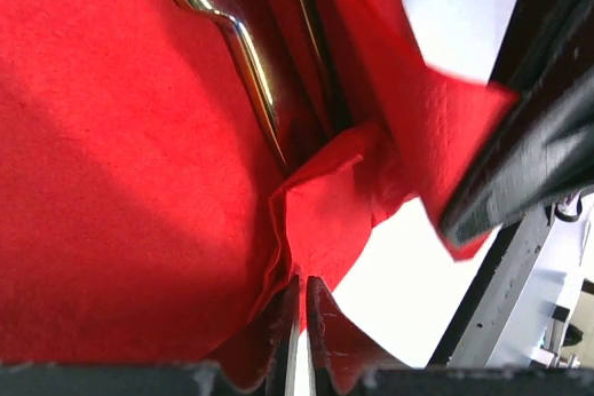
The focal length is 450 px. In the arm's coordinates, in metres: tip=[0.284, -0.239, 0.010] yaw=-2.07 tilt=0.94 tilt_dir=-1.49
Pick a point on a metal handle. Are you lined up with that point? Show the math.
Metal handle: pixel (234, 36)
Going straight down, the gripper lands at: (297, 286)
Offset right in the picture: about -0.025 m
Offset up in the picture: about 0.077 m
Picture right, in the arm's axes = (cos(yaw), sin(yaw)) = (cos(-2.07), sin(-2.07)) = (-0.479, -0.878)
Picture up, in the arm's axes = (-sin(yaw), cos(yaw)) = (0.878, -0.479)
Move = offset right * picture right + offset up * picture up = -0.025 * (-0.479, -0.878) + 0.077 * (0.878, -0.479) = (0.080, -0.015) m
New position = tip + move = (0.284, -0.239) + (0.080, -0.015) = (0.364, -0.254) m
Distance to move = sqrt(0.080^2 + (-0.015)^2) = 0.081 m
Lined up (within 0.02 m)? 0.081 >= 0.02, so no
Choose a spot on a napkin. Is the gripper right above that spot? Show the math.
Napkin: pixel (83, 161)
Going straight down, the gripper lands at: (297, 286)
Offset right in the picture: about -0.062 m
Offset up in the picture: about 0.056 m
Picture right, in the arm's axes = (cos(yaw), sin(yaw)) = (cos(-2.07), sin(-2.07)) = (-0.479, -0.878)
Picture up, in the arm's axes = (-sin(yaw), cos(yaw)) = (0.878, -0.479)
Move = offset right * picture right + offset up * picture up = -0.062 * (-0.479, -0.878) + 0.056 * (0.878, -0.479) = (0.079, 0.028) m
New position = tip + move = (0.284, -0.239) + (0.079, 0.028) = (0.363, -0.211) m
Distance to move = sqrt(0.079^2 + 0.028^2) = 0.084 m
Lined up (within 0.02 m)? 0.084 >= 0.02, so no
